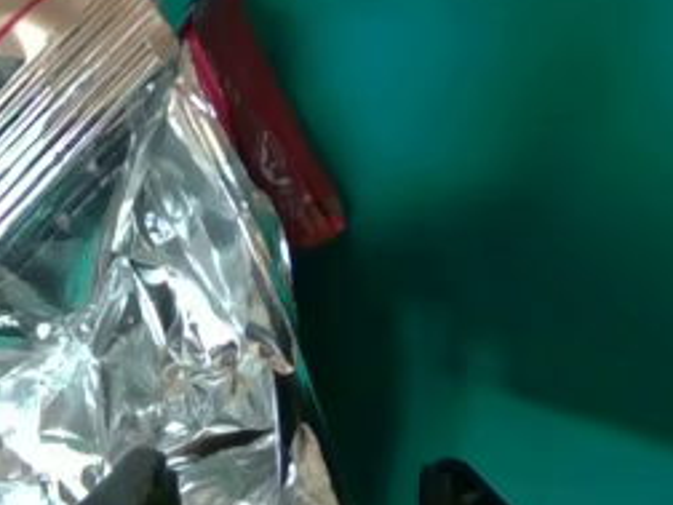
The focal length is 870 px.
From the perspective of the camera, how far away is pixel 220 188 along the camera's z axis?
97 mm

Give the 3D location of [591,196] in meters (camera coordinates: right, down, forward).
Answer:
(0.031, -0.007, 0.109)

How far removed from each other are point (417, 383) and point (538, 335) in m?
0.018

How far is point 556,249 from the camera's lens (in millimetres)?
111

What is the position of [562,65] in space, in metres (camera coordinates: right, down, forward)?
(0.028, -0.023, 0.106)

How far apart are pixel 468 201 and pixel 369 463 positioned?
40mm

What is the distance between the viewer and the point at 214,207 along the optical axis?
0.098 meters

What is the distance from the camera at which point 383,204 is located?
4.63 inches

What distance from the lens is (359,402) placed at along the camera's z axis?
0.125 meters

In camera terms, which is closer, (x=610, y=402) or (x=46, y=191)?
(x=46, y=191)

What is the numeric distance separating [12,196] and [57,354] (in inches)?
0.94

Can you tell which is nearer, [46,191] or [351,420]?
[46,191]

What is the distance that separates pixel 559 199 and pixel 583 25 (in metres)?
0.021

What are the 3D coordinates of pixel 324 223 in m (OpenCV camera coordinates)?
(-0.002, -0.004, 0.114)

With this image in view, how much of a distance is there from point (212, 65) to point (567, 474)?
69 mm

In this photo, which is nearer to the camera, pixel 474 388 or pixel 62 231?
pixel 62 231

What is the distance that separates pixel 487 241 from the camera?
0.114 m

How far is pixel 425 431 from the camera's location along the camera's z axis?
0.400 ft

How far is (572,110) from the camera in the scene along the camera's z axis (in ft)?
0.351

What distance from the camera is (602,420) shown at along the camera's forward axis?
11.4 cm

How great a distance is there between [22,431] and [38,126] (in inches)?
1.70
